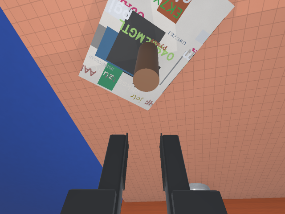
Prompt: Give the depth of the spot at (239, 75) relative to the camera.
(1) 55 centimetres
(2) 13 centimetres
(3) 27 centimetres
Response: (3) 27 centimetres

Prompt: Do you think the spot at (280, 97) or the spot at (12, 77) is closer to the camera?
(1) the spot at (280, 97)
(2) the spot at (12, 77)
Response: (1) the spot at (280, 97)

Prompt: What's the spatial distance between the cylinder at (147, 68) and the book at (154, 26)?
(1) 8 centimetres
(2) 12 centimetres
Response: (1) 8 centimetres

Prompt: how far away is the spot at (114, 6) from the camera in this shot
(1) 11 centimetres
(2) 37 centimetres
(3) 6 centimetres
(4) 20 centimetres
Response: (4) 20 centimetres

